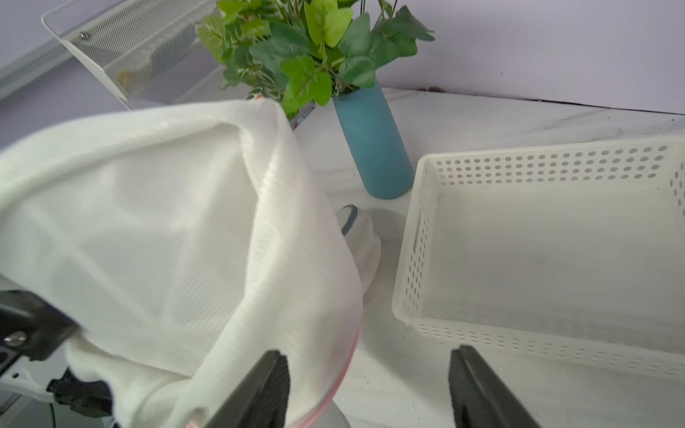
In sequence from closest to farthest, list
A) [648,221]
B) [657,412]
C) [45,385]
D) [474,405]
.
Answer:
[474,405] → [657,412] → [648,221] → [45,385]

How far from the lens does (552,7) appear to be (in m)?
0.43

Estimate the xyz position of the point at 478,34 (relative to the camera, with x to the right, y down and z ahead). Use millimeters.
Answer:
(261, -322, 540)

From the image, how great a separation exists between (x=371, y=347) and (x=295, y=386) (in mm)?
330

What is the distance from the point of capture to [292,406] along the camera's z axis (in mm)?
129

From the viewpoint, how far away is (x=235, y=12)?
0.33 meters

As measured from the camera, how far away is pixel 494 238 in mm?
440

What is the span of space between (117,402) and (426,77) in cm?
72.8

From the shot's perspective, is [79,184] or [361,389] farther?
[361,389]

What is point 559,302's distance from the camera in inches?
14.24

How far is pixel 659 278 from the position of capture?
330 millimetres

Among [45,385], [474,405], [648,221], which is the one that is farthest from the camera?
[45,385]

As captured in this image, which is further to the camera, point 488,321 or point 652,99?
point 652,99

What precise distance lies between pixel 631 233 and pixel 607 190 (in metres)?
0.07

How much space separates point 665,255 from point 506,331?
0.24 metres

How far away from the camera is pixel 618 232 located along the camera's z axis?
0.37 metres

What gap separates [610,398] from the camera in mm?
302

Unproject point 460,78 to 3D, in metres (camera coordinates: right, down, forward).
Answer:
(0.262, -0.282, 0.633)

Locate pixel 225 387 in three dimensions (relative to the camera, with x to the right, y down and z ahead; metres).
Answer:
(-0.045, 0.062, 0.127)

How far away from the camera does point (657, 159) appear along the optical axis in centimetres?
35.5

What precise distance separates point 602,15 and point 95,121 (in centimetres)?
60.4

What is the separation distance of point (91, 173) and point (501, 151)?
454 mm

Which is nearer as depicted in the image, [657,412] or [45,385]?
[657,412]
